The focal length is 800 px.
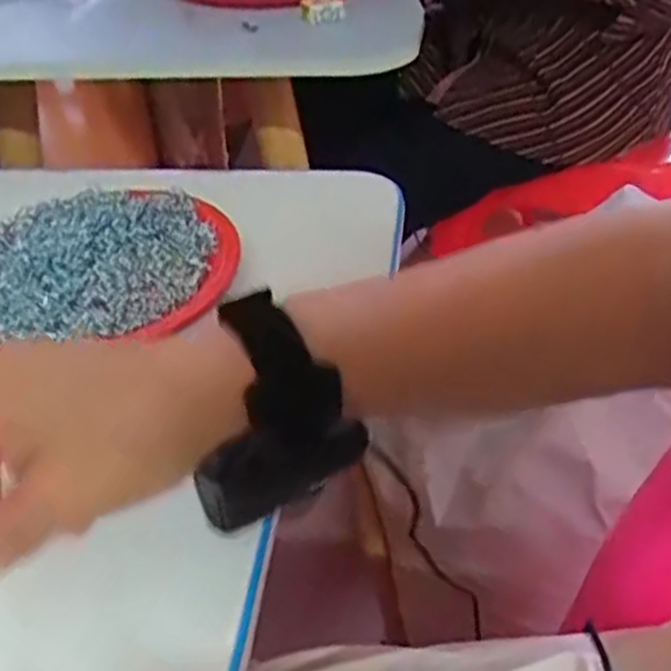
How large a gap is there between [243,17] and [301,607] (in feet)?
2.119

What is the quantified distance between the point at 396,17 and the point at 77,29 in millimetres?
284

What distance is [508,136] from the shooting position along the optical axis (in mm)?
942

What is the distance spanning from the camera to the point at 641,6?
30.97 inches

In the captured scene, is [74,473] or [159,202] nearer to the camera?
[74,473]

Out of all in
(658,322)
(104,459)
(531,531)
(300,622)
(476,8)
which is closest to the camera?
(104,459)

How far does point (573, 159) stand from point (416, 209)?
242mm

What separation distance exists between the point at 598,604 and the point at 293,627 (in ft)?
1.668

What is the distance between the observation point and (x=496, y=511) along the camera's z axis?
691mm

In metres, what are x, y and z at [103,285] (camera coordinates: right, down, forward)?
(-0.134, -0.029, 0.471)

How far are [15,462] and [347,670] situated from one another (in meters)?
0.241

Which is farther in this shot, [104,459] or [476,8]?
[476,8]

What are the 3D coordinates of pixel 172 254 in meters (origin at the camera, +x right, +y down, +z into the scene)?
(-0.099, -0.049, 0.490)

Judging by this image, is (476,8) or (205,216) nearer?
(205,216)

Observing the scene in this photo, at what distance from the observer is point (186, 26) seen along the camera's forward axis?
0.643 metres

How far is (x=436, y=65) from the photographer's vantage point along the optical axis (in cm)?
102.9

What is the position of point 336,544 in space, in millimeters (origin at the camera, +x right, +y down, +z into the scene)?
(2, 243, 932)

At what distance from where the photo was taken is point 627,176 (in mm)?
975

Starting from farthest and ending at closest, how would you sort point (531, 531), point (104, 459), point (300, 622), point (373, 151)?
point (373, 151) → point (300, 622) → point (531, 531) → point (104, 459)

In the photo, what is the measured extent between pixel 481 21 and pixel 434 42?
0.139 m

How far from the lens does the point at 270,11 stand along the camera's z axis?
608 mm

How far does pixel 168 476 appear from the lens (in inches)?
11.20

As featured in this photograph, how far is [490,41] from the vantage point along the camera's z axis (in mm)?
898
